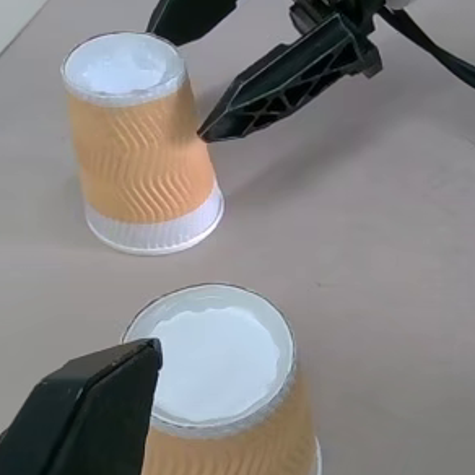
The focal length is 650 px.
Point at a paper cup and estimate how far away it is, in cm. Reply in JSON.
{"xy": [152, 197], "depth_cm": 29.9}
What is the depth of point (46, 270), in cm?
31.1
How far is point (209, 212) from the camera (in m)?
0.325
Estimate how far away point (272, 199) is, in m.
0.348
